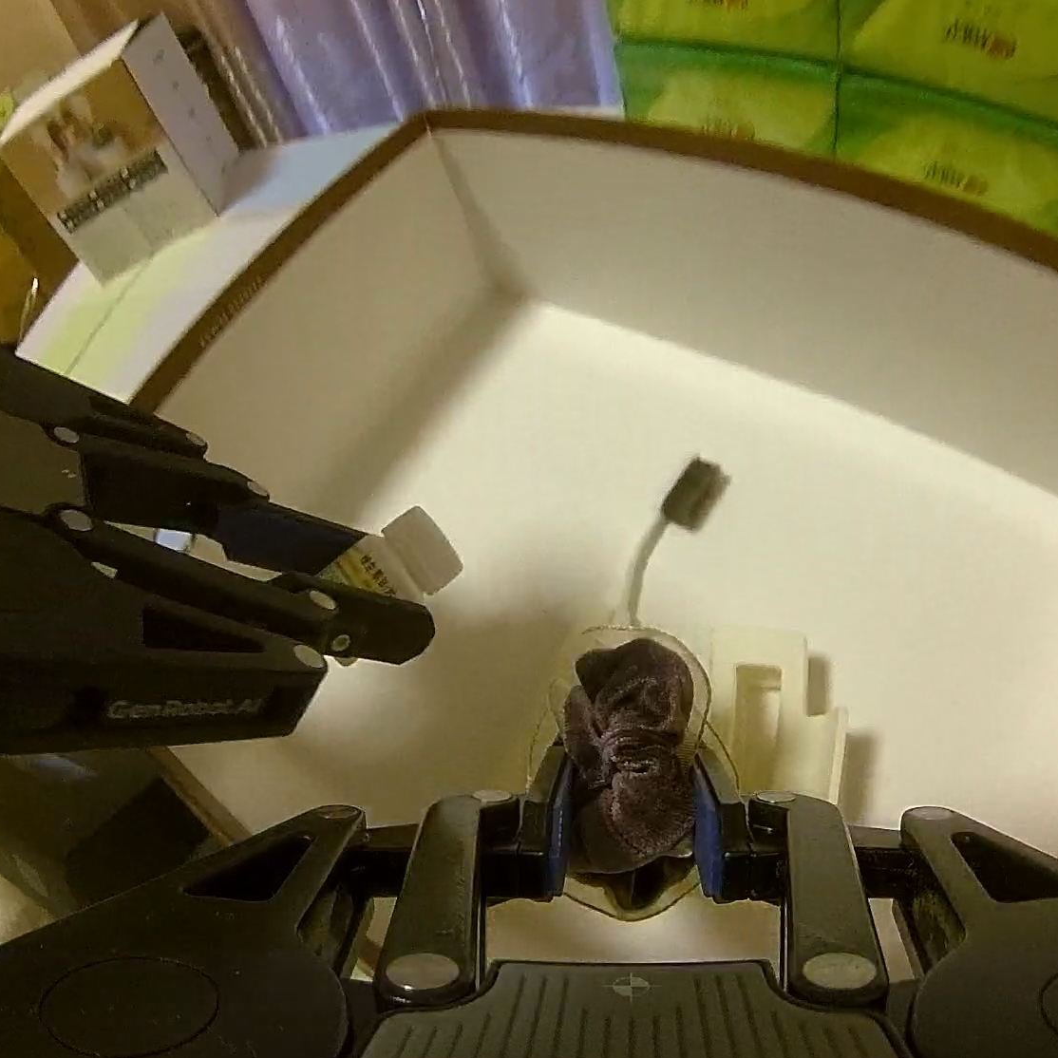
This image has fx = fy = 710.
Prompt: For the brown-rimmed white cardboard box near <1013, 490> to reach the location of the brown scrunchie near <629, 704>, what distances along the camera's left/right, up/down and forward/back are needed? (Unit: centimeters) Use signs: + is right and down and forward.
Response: [-15.7, 6.3, -12.7]

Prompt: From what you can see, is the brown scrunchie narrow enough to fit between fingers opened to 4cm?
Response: yes

